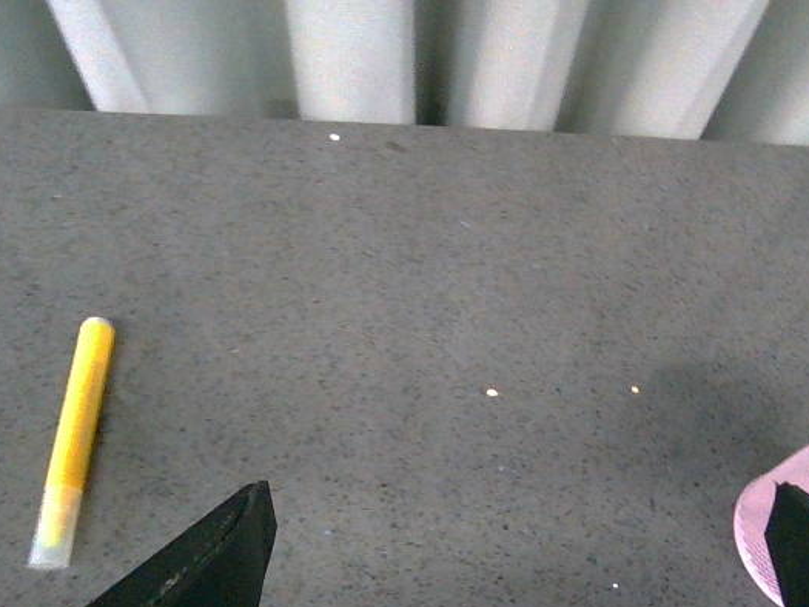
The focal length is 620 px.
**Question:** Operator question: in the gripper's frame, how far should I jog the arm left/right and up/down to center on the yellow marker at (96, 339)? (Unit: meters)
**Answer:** Left: 0.203 m; down: 0.075 m.

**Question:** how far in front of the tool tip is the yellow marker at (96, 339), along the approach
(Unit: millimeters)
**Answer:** 215 mm.

